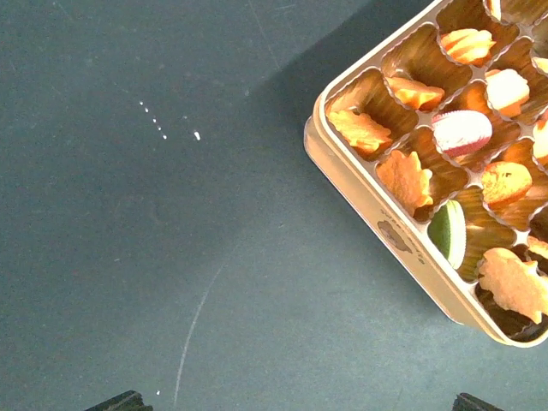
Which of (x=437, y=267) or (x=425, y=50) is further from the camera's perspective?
(x=425, y=50)

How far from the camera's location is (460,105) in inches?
8.45

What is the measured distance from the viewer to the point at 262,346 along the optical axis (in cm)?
23.8

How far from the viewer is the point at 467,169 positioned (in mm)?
199

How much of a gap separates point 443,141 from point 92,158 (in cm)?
21.5

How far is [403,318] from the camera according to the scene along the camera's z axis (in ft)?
0.80

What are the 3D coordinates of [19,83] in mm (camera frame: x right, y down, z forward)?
(-160, -77, 243)

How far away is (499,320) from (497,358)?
2.12 inches

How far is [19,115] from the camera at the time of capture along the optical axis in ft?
0.79

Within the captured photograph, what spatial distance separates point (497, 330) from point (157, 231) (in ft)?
0.67

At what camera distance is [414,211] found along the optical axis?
213 mm

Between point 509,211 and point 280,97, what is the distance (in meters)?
0.16

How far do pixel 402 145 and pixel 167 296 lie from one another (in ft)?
0.56

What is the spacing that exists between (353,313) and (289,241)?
0.06 m

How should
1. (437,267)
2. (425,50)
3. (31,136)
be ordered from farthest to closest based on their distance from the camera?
1. (31,136)
2. (425,50)
3. (437,267)

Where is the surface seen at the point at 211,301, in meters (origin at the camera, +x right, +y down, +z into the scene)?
(-0.039, 0.061, 0.239)

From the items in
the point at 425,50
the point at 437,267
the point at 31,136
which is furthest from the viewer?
the point at 31,136

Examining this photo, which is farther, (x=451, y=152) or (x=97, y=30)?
(x=97, y=30)

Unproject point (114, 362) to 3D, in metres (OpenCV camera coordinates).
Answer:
(-0.098, 0.097, 0.233)

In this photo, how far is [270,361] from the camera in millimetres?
238

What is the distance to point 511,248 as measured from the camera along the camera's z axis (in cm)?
20.2

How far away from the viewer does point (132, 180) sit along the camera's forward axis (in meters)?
0.24
